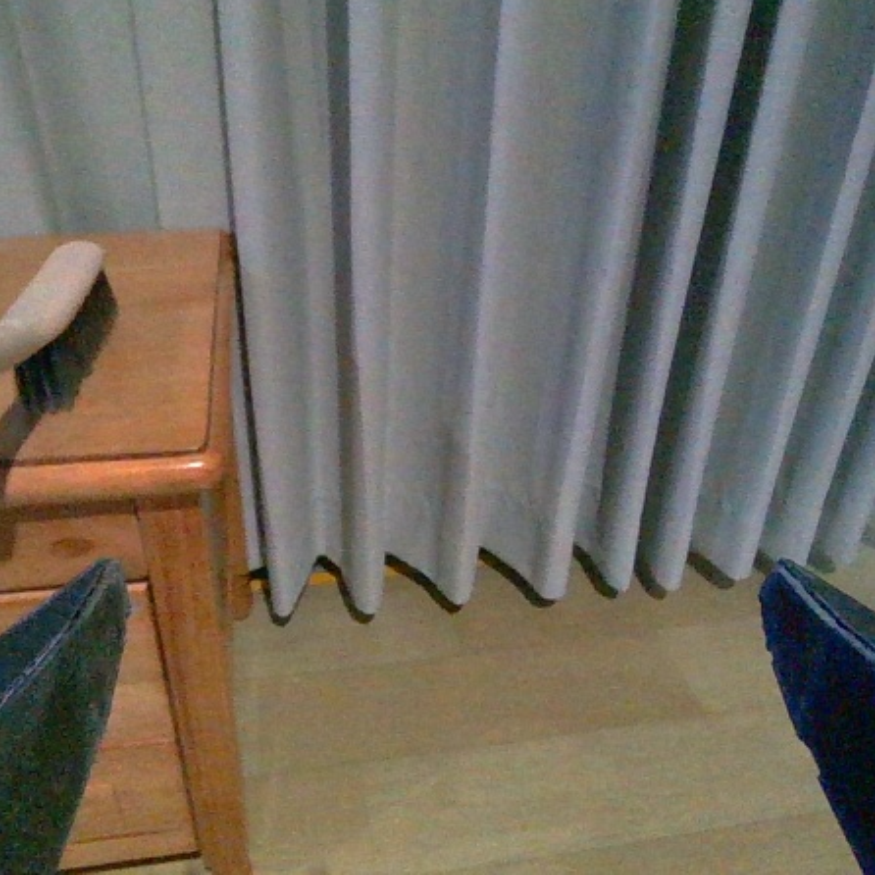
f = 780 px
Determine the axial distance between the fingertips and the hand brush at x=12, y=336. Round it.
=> Measured along the approach axis, the fingertips are short of the hand brush at x=12, y=336 by 12 in.
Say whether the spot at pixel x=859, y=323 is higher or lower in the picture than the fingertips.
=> In the picture, the spot at pixel x=859, y=323 appears higher than the fingertips.
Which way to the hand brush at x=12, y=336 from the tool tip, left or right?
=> Measured against the claw, the hand brush at x=12, y=336 lies left.
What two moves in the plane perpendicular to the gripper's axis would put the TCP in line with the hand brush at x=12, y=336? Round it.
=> The in-plane displacement from the gripper axis to the hand brush at x=12, y=336 amounts to 8 in left and 4 in down.
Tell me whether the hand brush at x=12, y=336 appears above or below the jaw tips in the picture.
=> The hand brush at x=12, y=336 appears above the jaw tips in the picture.
